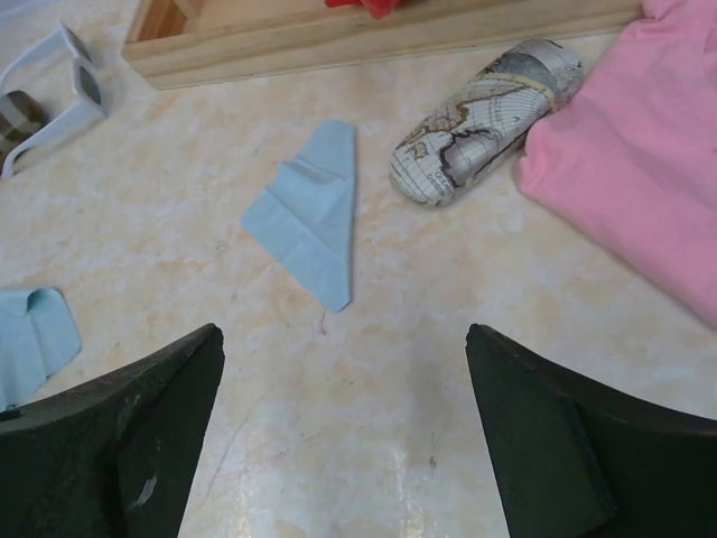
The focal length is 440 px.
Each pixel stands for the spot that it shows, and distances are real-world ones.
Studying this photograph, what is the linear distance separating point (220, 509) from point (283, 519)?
0.166 feet

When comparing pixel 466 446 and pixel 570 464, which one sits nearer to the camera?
pixel 570 464

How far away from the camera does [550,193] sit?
0.977 feet

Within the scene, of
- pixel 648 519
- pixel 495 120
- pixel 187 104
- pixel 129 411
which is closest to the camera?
pixel 648 519

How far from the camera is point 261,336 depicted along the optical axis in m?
0.34

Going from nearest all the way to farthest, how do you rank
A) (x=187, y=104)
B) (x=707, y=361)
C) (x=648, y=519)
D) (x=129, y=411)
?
1. (x=648, y=519)
2. (x=129, y=411)
3. (x=707, y=361)
4. (x=187, y=104)

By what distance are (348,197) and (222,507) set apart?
0.25m

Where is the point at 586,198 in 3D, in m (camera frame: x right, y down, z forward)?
(0.147, -0.047, 0.280)

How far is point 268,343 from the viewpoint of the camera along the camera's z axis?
341mm

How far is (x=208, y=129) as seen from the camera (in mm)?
440

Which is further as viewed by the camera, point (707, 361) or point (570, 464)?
point (707, 361)

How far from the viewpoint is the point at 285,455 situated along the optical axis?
0.31 metres

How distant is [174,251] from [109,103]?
0.24 metres

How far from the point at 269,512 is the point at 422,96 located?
0.34 metres

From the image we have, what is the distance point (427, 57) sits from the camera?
38.7 centimetres

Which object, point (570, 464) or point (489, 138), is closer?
point (570, 464)

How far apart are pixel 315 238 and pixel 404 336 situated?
0.11m

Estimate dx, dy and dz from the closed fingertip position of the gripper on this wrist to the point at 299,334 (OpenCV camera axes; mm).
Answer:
(-41, 27, 187)

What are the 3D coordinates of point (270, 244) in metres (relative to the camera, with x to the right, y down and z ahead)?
(-0.074, -0.023, 0.370)

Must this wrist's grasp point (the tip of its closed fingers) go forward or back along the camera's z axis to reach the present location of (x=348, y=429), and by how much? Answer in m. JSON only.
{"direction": "forward", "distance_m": 0.153}

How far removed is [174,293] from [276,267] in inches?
3.91

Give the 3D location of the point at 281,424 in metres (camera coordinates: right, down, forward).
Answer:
(-0.055, 0.110, 0.317)

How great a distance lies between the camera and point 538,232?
1.009 ft

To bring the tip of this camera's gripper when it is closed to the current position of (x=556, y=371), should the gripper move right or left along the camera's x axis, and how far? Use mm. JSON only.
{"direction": "right", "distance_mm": 49}

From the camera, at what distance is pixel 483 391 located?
134 millimetres

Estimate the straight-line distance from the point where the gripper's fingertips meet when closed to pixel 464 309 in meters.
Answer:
0.17

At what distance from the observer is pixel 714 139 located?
0.889 ft
